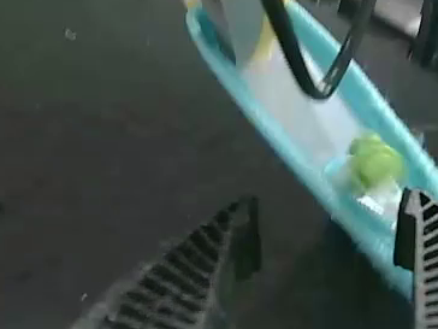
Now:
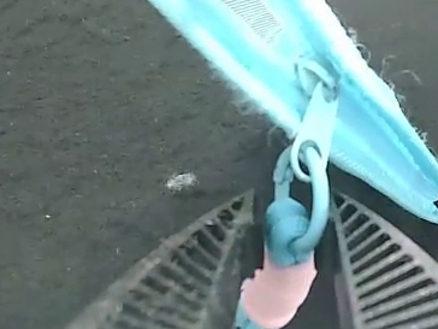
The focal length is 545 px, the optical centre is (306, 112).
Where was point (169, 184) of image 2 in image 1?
hidden
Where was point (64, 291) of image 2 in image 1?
out of view
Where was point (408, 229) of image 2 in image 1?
out of view
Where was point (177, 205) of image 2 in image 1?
hidden
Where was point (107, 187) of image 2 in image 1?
hidden
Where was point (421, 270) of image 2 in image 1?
on the gripper
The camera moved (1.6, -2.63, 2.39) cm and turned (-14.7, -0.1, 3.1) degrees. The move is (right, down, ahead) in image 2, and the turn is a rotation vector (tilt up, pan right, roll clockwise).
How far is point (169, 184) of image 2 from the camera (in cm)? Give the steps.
Same point in image 1: hidden, so can't triangulate
Depth: about 27.5 cm
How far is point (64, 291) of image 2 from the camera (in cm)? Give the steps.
Same point in image 1: out of view, so can't triangulate
Depth: about 23.0 cm
